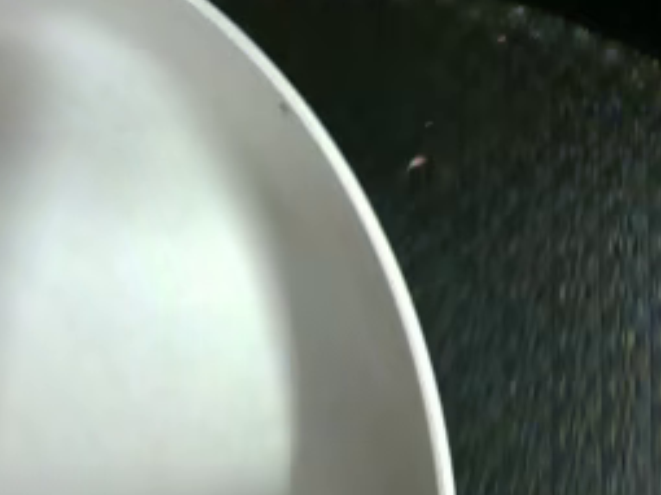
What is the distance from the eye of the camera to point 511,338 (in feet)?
0.382

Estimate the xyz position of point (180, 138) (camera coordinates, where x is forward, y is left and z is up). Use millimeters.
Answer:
(126, 21, 16)

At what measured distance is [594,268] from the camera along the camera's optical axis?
115 mm

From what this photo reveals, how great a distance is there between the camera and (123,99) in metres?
0.129

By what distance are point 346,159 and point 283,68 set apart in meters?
0.017

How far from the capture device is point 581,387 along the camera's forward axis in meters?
0.113

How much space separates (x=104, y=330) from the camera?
126 millimetres

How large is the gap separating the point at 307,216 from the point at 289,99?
0.63 inches

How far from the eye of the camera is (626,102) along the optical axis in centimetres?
11.7

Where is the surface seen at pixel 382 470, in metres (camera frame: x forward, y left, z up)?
(0.111, -0.007, -0.029)

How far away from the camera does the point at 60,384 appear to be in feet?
0.416

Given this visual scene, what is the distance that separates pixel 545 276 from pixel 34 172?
0.077 m

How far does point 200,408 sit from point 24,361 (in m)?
0.028

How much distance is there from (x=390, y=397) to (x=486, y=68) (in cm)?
5.0

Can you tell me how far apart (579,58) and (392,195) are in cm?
3.4

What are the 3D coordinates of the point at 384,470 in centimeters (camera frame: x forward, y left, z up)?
(11.0, -0.7, -2.9)

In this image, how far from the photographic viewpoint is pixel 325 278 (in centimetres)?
11.7

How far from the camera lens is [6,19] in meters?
0.133
